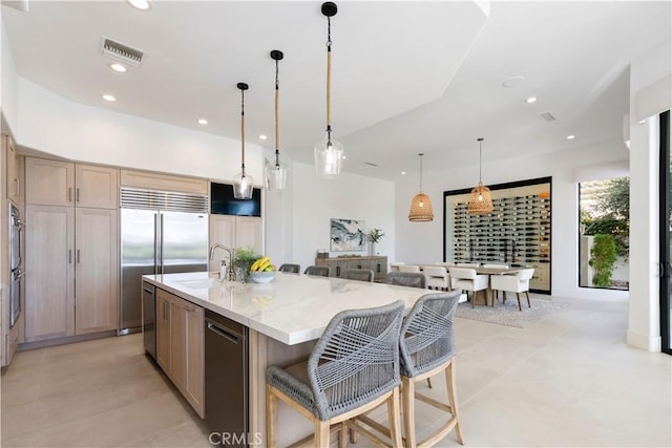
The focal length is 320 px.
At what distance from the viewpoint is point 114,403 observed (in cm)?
242

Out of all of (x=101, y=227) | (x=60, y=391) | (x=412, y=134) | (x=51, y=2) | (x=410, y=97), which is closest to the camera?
(x=51, y=2)

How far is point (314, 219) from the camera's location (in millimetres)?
7867

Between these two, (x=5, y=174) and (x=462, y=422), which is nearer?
(x=462, y=422)

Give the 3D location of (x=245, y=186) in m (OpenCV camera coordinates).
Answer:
(-0.96, -0.40, 3.36)

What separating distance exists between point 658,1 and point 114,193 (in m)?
5.87

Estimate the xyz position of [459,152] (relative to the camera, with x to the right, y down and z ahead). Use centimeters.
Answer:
(268, -155, 691)

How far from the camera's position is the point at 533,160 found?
24.0 feet

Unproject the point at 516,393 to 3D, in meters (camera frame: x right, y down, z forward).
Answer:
(1.42, 1.34, 2.52)

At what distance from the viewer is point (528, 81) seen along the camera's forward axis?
145 inches

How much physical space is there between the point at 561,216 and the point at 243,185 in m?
6.82

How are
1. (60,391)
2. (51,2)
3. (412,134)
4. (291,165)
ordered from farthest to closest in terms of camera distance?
(291,165)
(412,134)
(60,391)
(51,2)

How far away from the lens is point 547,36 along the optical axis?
286 centimetres

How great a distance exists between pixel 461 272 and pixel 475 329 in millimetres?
1313

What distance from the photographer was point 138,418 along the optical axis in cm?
222

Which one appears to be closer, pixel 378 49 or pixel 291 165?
pixel 378 49

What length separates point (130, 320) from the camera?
4.26m

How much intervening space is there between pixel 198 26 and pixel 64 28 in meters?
1.06

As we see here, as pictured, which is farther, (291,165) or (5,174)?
(291,165)

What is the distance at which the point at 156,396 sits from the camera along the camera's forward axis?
2.52 m

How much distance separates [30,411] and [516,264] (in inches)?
325

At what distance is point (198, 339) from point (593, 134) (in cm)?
715

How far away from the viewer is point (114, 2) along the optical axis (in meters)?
2.13
